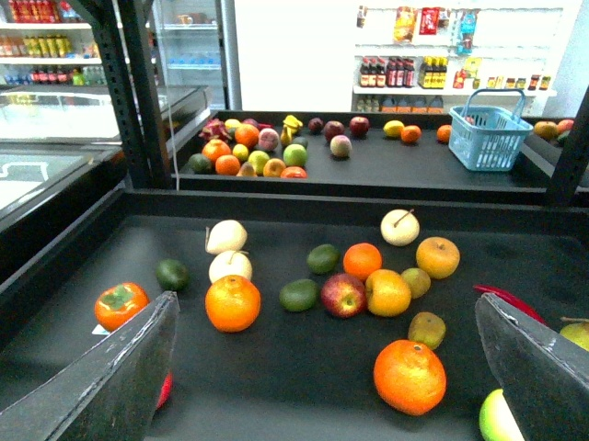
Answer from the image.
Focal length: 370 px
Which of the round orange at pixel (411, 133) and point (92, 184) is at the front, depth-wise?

Point (92, 184).

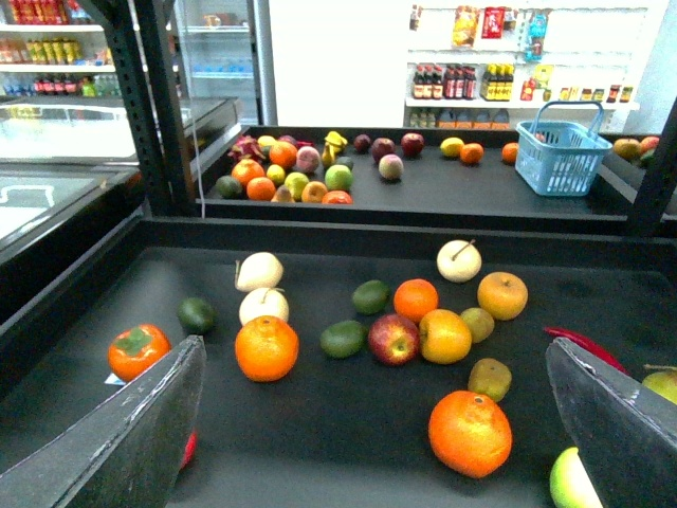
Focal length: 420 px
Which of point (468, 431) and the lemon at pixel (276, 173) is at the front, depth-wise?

Point (468, 431).

